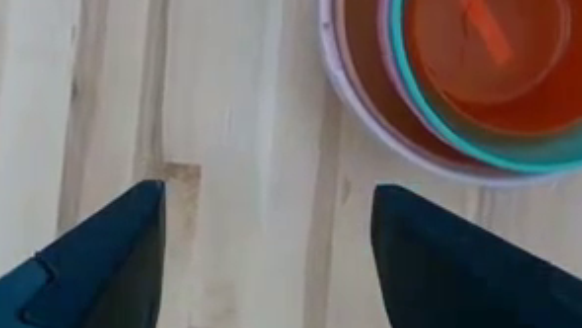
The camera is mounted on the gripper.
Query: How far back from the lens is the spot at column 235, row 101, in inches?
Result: Approximately 16.0 in
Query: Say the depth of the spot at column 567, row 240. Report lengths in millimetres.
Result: Approximately 448 mm
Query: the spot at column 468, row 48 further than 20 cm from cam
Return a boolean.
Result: True
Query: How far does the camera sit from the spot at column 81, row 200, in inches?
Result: Approximately 15.4 in
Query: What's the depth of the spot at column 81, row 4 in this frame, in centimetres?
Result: Approximately 38.8 cm
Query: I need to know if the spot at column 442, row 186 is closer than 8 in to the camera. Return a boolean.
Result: False
